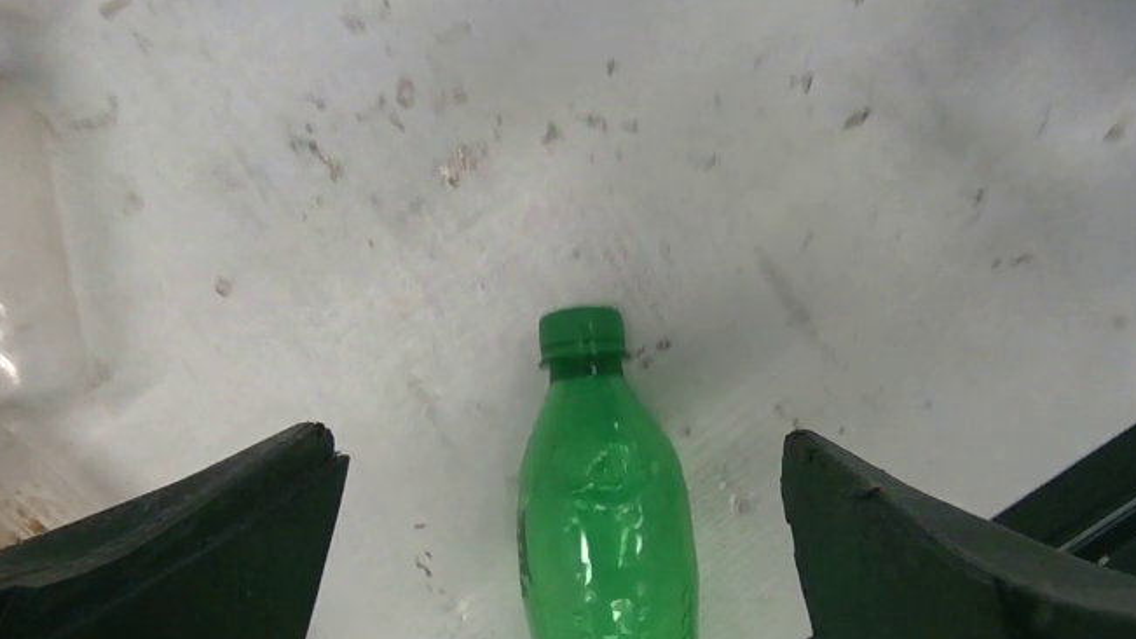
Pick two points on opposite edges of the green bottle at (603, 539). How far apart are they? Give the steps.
True size ≈ 5.6 cm
Endpoints: (519, 547), (692, 532)
Size in the image = √((692 - 519)² + (547 - 532)²) = 174 px
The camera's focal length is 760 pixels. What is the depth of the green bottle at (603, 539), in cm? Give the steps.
Depth = focal length × true size / size in the image = 760 × 5.6 / 174 = 24.5 cm
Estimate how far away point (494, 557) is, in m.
0.291
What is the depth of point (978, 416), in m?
0.286
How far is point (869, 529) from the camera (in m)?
0.102
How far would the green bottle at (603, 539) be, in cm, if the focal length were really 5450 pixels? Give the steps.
Depth = focal length × true size / size in the image = 5450 × 5.6 / 174 = 175.4 cm
